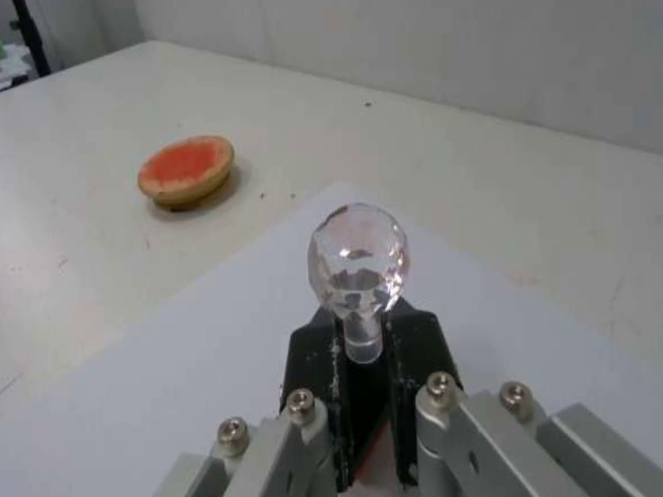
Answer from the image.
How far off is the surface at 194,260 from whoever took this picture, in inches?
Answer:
8.6 inches
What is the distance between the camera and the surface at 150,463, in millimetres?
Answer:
140 millimetres
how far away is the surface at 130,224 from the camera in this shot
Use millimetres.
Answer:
255 millimetres
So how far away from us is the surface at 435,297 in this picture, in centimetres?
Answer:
17.7 centimetres
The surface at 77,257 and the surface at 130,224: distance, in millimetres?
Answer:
34 millimetres
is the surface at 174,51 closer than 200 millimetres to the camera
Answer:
Nope
